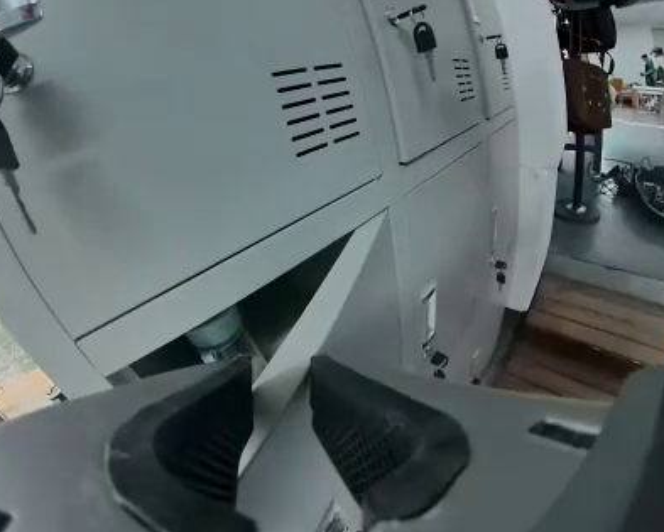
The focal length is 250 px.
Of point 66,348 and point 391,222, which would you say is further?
point 391,222

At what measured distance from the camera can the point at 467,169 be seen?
35.6 cm

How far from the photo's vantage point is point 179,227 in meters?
0.12

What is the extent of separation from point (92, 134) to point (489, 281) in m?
0.72

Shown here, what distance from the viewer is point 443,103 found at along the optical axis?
272mm

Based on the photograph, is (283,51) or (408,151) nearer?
(283,51)

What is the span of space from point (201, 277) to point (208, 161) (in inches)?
2.72

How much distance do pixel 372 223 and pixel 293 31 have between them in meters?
0.17

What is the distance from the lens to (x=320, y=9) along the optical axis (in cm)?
13.5

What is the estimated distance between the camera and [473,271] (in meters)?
0.48

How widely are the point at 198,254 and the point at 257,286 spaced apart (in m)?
0.05

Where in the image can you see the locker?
(318, 320)

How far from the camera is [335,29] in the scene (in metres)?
0.15

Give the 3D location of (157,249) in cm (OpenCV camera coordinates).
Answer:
(-9.3, -0.7, 11.7)

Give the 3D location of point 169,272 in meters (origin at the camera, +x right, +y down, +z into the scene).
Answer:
(-0.090, 0.006, 0.125)

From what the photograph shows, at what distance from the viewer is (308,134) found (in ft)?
0.53

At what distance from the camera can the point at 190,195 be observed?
0.396 ft

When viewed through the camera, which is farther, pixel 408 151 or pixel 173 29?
pixel 408 151
